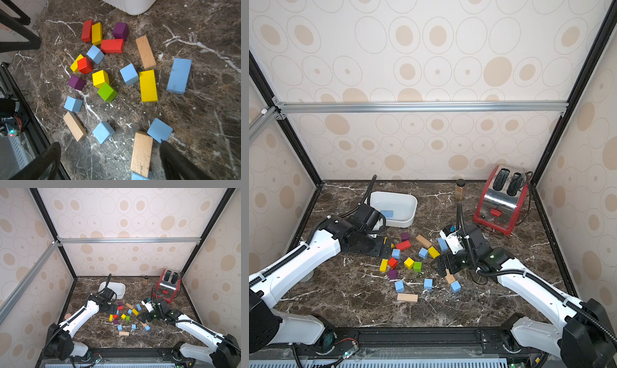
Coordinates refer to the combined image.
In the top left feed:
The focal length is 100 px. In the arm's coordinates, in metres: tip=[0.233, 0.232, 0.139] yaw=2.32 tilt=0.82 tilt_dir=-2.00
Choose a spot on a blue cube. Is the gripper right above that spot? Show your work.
Blue cube: pixel (103, 132)
Spot straight below the gripper: (134, 132)
Error right in the image ~ -0.057 m
Error up in the image ~ -0.001 m
Image right, in the arm's axes = (cos(yaw), sin(yaw)) = (cos(2.32), sin(2.32)) = (-0.681, 0.732)
Image up, in the arm's axes = (-sin(yaw), cos(yaw)) = (-0.732, -0.681)
Move = error right * image right + error up * image up = -0.057 * (-0.681, 0.732) + (-0.001) * (-0.732, -0.681) = (0.040, -0.041) m
Goal = tip + move = (0.233, 0.232) + (0.040, -0.041) = (0.273, 0.191) m
Length of the move = sqrt(0.040**2 + (-0.041)**2) = 0.057 m
Lined up (within 0.02 m)? 0.057 >= 0.02, so no
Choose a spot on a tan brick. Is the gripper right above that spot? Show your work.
Tan brick: pixel (141, 154)
Spot straight below the gripper: (134, 132)
Error right in the image ~ 0.015 m
Error up in the image ~ -0.029 m
Image right, in the arm's axes = (cos(yaw), sin(yaw)) = (cos(2.32), sin(2.32)) = (-0.681, 0.732)
Image up, in the arm's axes = (-sin(yaw), cos(yaw)) = (-0.732, -0.681)
Move = error right * image right + error up * image up = 0.015 * (-0.681, 0.732) + (-0.029) * (-0.732, -0.681) = (0.011, 0.031) m
Goal = tip + move = (0.233, 0.232) + (0.011, 0.031) = (0.244, 0.263) m
Length of the move = sqrt(0.011**2 + 0.031**2) = 0.033 m
Lined up (within 0.02 m)? 0.033 >= 0.02, so no
